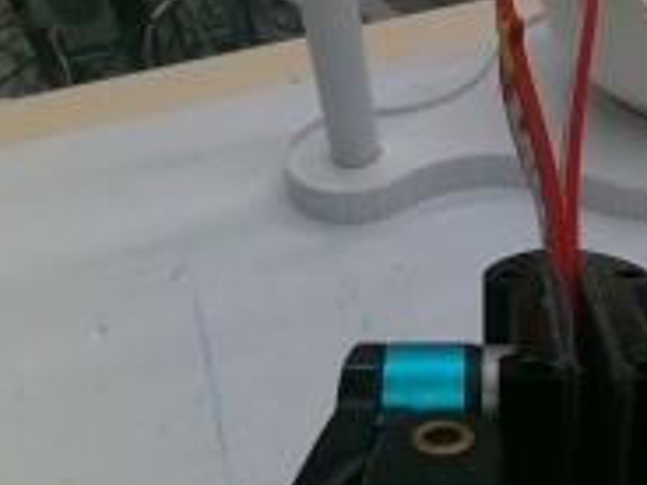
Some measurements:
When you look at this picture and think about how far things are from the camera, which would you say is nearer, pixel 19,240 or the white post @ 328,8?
The white post @ 328,8.

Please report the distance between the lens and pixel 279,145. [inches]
13.8 inches.

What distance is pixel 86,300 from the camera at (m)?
0.298 meters.

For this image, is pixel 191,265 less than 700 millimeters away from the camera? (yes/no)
Yes.

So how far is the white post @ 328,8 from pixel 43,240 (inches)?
5.8 inches.

